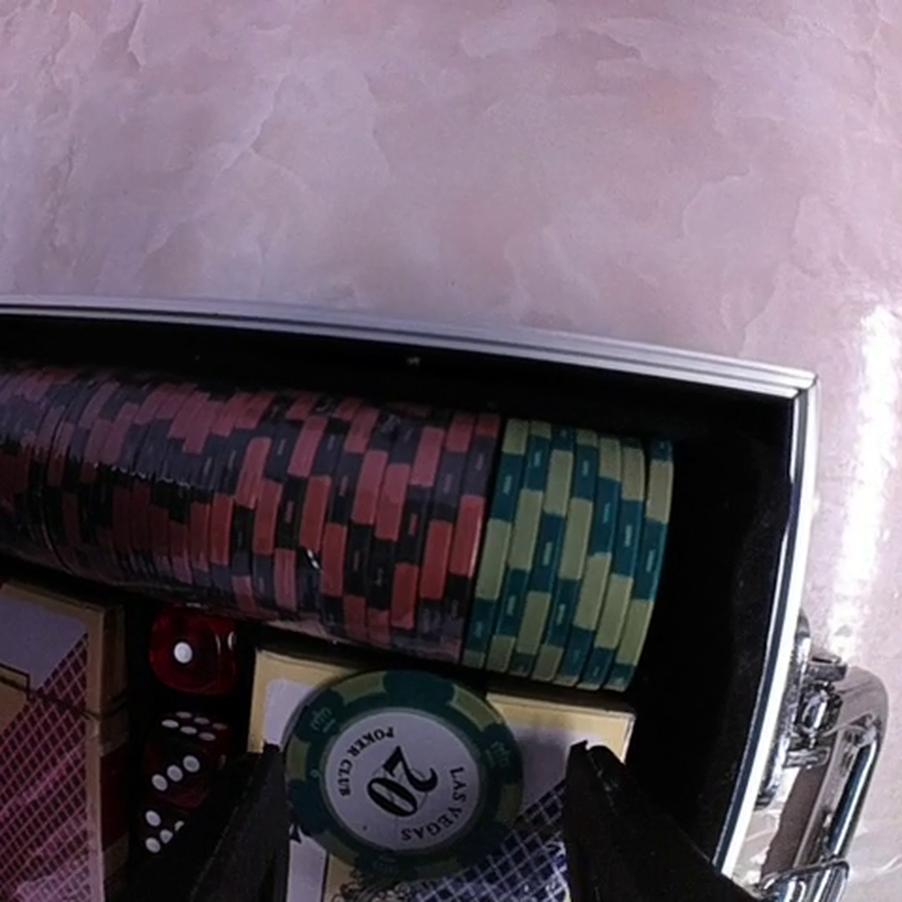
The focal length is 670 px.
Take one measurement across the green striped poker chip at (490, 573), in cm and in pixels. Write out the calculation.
Actual span ≈ 3.6 cm
Edges: (472, 666), (520, 421)
Apparent span = √((520 - 472)² + (666 - 421)²) = 250 px
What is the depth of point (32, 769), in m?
0.114
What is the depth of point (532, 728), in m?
0.101
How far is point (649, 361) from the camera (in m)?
0.094
